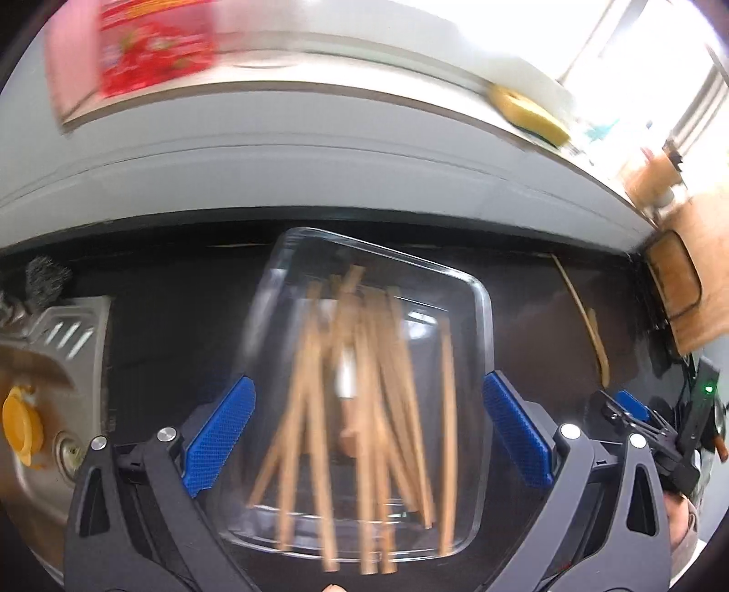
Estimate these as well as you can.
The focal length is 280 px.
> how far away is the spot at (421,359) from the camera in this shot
About 10.4 inches
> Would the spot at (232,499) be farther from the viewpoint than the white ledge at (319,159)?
No
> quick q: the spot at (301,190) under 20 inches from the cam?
Yes
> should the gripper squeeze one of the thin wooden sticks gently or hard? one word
Gently
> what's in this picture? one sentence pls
A gripper with blue pads is over a clear plastic bin of wooden sticks on a black countertop, with a metal sink off to the left.
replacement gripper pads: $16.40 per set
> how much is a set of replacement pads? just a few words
$16.40 per set
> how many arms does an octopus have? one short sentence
An octopus has eight arms.
